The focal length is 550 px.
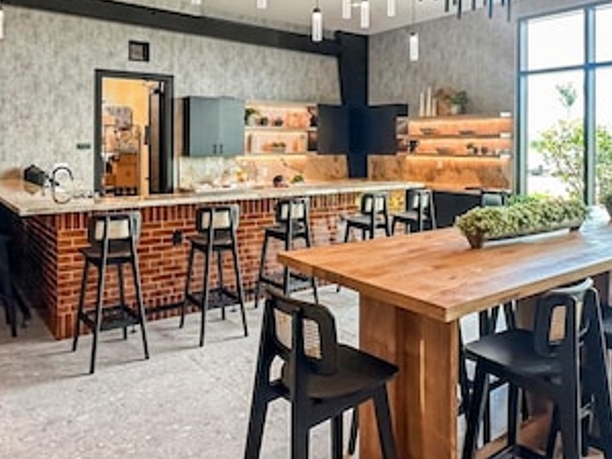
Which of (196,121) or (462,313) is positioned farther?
(196,121)

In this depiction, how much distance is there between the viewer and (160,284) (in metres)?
4.72

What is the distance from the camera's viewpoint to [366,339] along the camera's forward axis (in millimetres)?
2195

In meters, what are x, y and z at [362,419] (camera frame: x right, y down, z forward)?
(0.24, 0.76, 2.40)

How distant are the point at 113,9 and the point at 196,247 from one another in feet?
13.2

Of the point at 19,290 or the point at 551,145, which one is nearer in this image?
the point at 19,290

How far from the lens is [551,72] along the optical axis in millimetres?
6432

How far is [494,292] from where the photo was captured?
5.93 ft

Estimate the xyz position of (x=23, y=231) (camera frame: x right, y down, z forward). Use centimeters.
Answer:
(-252, -3, 516)

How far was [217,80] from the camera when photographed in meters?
7.84

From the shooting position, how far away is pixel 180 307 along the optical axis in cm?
481

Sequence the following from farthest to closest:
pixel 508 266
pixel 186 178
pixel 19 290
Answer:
pixel 186 178 → pixel 19 290 → pixel 508 266

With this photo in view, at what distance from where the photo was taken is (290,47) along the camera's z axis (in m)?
8.31

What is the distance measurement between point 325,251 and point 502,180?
206 inches

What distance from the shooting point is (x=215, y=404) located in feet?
10.7

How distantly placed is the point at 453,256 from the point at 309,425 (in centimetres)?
105

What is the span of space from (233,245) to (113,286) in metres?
1.00

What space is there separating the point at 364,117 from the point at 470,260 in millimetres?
6917

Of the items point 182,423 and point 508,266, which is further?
point 182,423

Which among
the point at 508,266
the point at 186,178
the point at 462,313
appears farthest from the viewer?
the point at 186,178

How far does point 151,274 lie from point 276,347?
3072mm

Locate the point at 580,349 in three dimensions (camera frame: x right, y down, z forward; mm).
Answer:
(989, 418, 2005)

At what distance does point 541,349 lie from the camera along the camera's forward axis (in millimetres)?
1793
